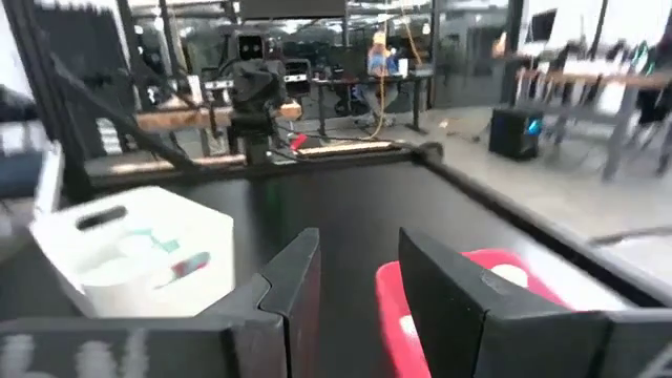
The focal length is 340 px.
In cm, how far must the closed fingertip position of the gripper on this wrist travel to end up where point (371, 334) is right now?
22.3

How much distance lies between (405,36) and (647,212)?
3.32 metres

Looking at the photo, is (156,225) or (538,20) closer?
(156,225)

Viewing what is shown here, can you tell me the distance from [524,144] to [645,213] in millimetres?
1140

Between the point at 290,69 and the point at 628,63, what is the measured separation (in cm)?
324.7

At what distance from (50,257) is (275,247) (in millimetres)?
234

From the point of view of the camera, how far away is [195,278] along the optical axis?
12.60 inches

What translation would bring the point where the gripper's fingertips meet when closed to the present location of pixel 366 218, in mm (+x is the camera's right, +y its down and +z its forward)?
(39, 32, 403)

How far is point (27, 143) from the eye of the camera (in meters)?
2.30

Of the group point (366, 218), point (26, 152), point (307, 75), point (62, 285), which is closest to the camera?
point (62, 285)

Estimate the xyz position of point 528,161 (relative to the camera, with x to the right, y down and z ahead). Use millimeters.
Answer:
(1814, -225, 3158)

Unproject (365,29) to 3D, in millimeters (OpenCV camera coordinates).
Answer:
(408, -1974, 4324)

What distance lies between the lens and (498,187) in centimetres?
262.9

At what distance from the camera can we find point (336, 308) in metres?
0.33

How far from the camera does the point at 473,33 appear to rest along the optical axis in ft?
15.03

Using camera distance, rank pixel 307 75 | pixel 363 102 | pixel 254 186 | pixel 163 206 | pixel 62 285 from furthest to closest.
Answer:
pixel 363 102 > pixel 254 186 > pixel 307 75 > pixel 163 206 > pixel 62 285

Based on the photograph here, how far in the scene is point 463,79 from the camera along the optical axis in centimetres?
476.4

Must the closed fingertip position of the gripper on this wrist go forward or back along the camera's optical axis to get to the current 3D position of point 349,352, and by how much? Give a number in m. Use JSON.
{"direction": "forward", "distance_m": 0.173}

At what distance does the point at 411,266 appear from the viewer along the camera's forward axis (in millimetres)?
93

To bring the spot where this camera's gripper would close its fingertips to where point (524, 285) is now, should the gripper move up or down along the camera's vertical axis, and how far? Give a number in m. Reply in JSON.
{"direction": "down", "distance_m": 0.059}

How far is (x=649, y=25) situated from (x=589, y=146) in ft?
3.90

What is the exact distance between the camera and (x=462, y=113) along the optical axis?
4892 millimetres

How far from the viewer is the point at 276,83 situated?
516mm

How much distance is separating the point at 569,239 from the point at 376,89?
12.847ft

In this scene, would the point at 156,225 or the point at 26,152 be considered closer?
the point at 156,225

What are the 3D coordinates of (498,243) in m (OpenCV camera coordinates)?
(0.209, 0.073, 0.432)

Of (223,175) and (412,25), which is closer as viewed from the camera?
(223,175)
